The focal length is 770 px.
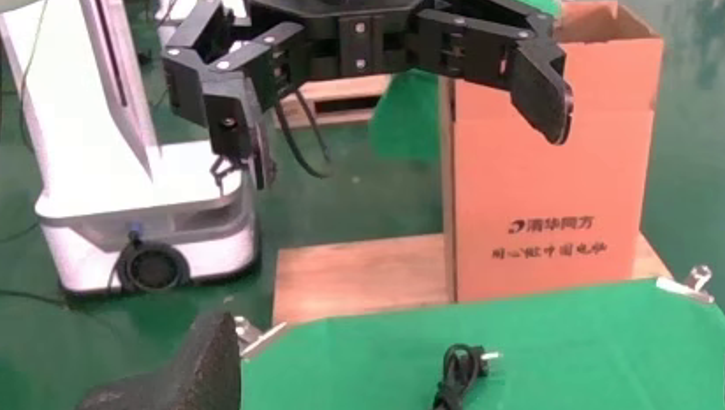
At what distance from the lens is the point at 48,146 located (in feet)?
7.119

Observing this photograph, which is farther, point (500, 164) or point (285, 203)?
point (285, 203)

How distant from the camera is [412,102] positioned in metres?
2.119

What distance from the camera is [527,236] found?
1.621 metres

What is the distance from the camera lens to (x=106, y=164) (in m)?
2.226

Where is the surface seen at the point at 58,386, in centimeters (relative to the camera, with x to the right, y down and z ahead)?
(-77.5, 46.9, 201.0)

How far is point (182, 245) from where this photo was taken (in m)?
2.305

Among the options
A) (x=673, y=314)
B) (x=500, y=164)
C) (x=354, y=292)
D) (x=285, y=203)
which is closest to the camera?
(x=673, y=314)

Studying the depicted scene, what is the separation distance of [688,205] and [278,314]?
141.8cm

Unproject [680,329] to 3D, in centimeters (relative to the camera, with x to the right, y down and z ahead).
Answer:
(38.8, 15.1, 89.3)

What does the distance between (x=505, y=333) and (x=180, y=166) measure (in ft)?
5.301

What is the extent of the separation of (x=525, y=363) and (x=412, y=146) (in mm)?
1426

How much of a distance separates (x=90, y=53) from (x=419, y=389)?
1.574m

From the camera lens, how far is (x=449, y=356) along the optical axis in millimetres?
829

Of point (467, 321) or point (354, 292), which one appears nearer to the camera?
point (467, 321)

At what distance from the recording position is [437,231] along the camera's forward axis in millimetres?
2462

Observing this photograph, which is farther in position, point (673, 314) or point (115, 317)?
point (115, 317)

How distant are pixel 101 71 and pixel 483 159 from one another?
43.52 inches

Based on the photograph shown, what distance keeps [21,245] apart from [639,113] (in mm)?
2077

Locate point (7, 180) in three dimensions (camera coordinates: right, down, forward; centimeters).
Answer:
(-136.2, -8.4, 314.3)

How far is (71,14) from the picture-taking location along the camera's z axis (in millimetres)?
2048

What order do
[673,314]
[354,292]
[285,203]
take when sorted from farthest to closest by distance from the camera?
[285,203]
[354,292]
[673,314]

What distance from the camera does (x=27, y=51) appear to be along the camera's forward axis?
2063 millimetres
